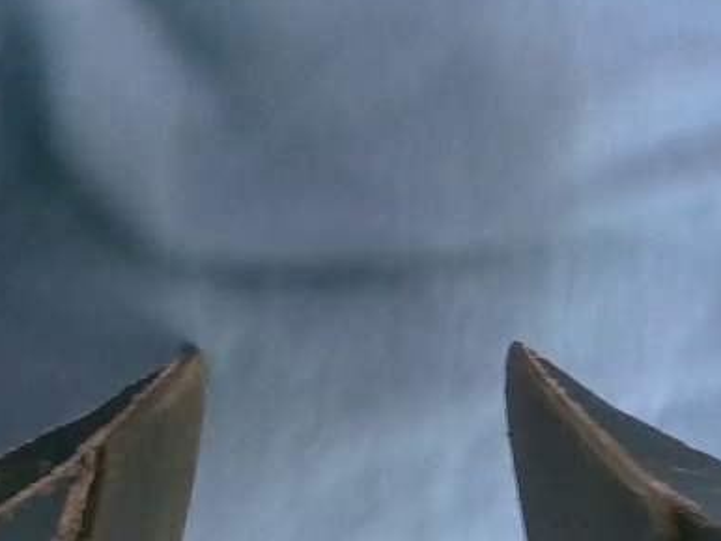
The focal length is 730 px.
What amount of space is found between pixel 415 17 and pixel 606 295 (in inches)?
3.22

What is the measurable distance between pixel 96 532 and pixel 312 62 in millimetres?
101

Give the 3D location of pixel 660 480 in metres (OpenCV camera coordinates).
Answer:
(0.034, 0.024, 0.082)

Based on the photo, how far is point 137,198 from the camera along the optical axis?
144 mm

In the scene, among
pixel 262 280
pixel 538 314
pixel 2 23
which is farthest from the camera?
pixel 538 314

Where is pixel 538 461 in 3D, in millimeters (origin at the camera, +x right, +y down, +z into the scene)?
(30, 32, 122)

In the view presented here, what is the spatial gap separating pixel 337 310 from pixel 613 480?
0.086 m

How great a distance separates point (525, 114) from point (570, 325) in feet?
0.174

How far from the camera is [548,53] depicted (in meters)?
0.163

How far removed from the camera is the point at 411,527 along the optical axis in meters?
0.176

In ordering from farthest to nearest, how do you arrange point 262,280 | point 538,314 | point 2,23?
point 538,314
point 262,280
point 2,23

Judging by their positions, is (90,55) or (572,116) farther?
(572,116)

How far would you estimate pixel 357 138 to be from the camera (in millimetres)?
155

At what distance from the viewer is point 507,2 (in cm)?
15.9

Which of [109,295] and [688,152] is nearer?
[109,295]

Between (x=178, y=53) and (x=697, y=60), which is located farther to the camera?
(x=697, y=60)

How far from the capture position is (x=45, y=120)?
0.139m

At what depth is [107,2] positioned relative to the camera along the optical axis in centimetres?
13.8

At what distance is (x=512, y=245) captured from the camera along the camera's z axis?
171 millimetres

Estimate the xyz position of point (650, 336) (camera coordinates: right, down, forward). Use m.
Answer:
(0.075, 0.017, 0.188)

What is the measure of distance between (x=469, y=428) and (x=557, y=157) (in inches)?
2.64

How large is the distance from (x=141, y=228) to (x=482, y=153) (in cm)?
7.5

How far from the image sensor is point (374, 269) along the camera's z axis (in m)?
0.163
